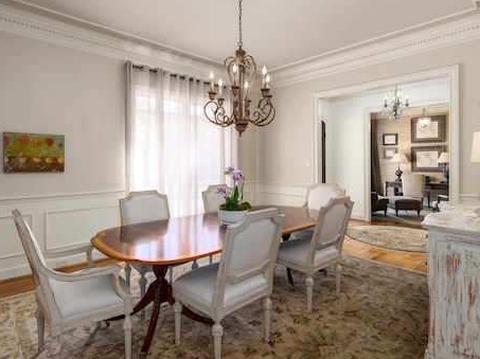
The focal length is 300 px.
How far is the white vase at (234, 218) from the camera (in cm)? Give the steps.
Edge pixels: (217, 211), (248, 212)
Actual span ≈ 25.8 cm
Apparent span = sqrt((248 - 217)^2 + (212 - 211)^2) = 31 px
Depth = focal length * actual span / apparent span = 300 * 25.8 / 31 = 249.7 cm
